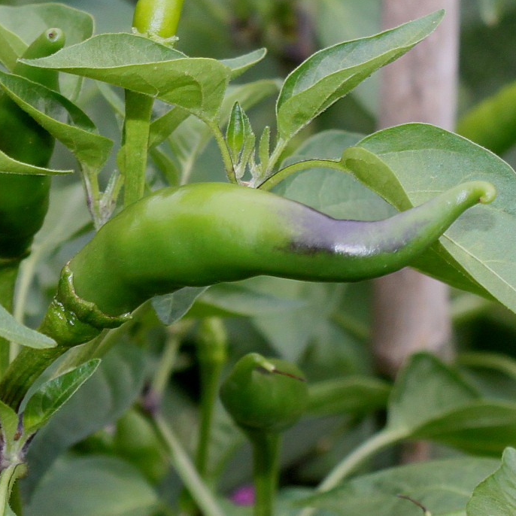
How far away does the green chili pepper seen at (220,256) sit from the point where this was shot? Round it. around 18 centimetres
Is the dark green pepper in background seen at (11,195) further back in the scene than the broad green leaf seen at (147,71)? yes
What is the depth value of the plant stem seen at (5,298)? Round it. around 23 centimetres
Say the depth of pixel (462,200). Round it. around 17 centimetres
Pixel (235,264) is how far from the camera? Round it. around 18 centimetres
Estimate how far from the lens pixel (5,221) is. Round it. around 21 centimetres
